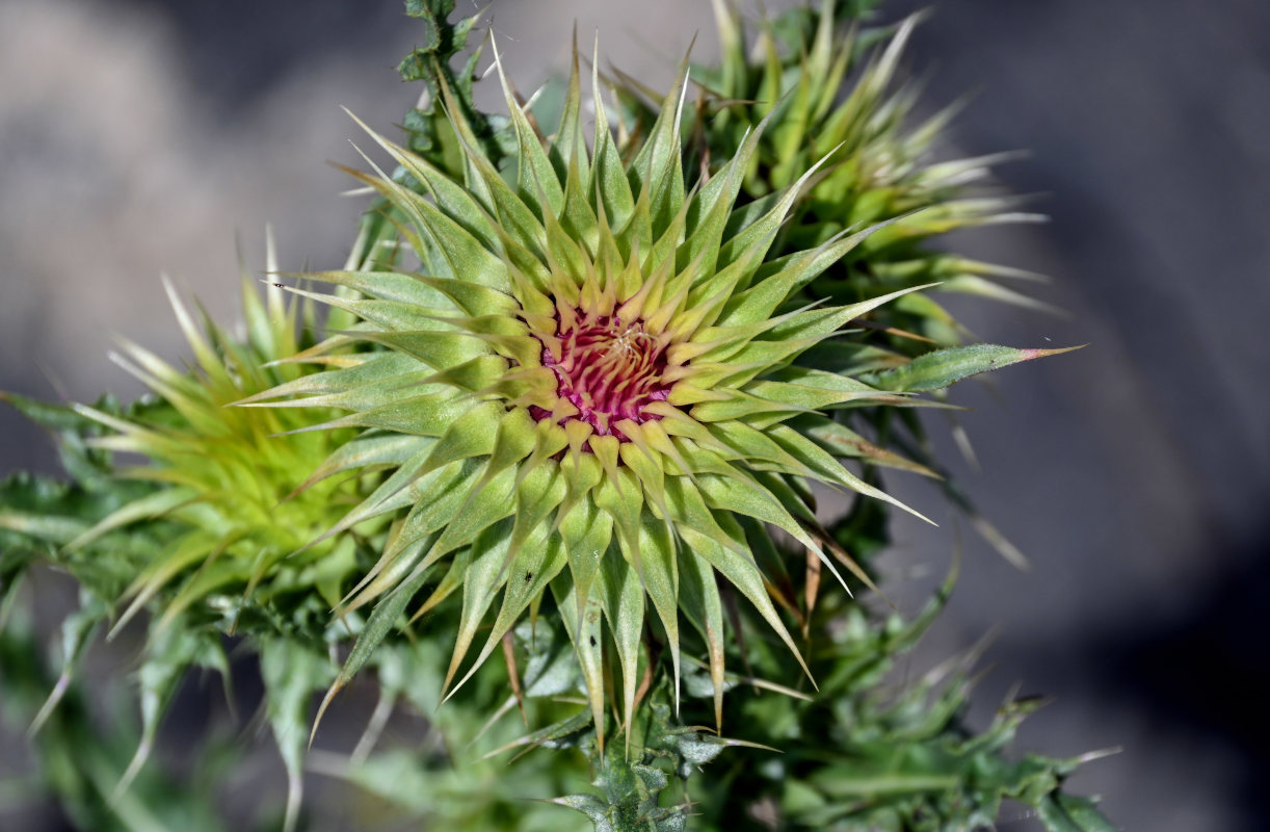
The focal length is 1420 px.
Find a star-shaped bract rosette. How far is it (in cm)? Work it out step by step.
Position in the image: (582, 395)
Edges: (597, 80), (597, 730)
Apparent span = 730 − 80 = 650 px
Physical span ≈ 6.0 cm
Distance from the camera = focal length × physical span ÷ apparent span = 1420 × 6.0 ÷ 650 = 13.1 cm
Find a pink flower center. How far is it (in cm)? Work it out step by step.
Position in the image: (607, 373)
Edges: (543, 365), (669, 385)
Apparent span = √((669 − 543)² + (385 − 365)²) = 128 px
Physical span ≈ 1.2 cm
Distance from the camera = focal length × physical span ÷ apparent span = 1420 × 1.2 ÷ 128 = 13.3 cm
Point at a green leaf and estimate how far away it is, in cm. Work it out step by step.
Position in the image: (956, 365)
Edges: (870, 383), (1079, 347)
Apparent span = √((1079 − 870)² + (383 − 347)²) = 212 px
Physical span ≈ 2.0 cm
Distance from the camera = focal length × physical span ÷ apparent span = 1420 × 2.0 ÷ 212 = 13.4 cm
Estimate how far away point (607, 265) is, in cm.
12.8
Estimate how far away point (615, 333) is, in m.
0.13
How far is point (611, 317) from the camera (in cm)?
13.2
